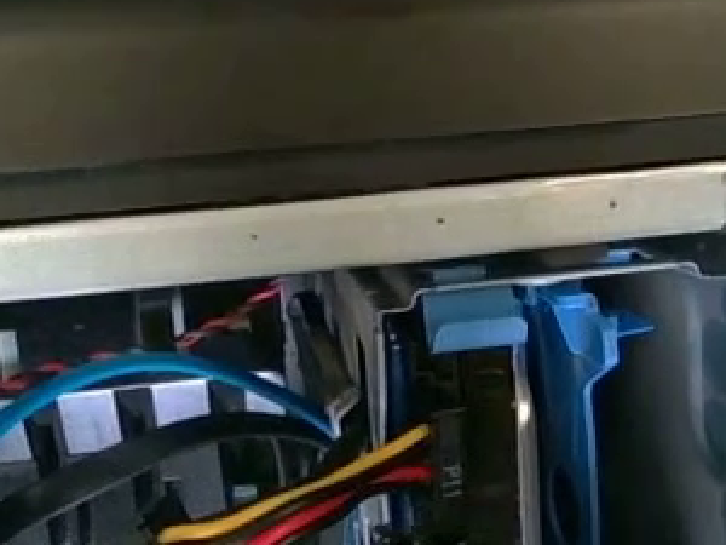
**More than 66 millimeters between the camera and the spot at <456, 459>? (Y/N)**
Y

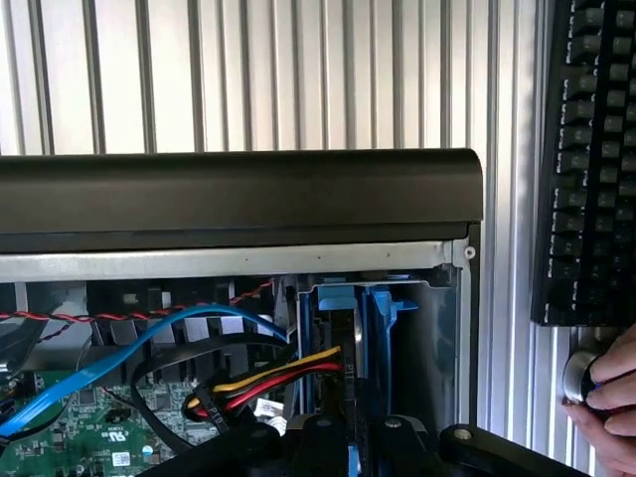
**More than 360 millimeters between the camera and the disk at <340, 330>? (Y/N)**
N

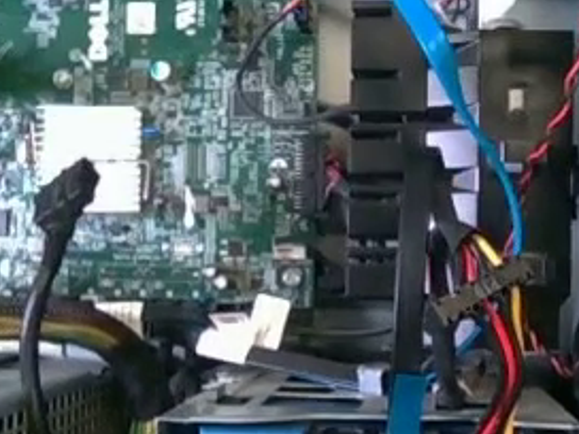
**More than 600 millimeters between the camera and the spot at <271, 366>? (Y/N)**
N

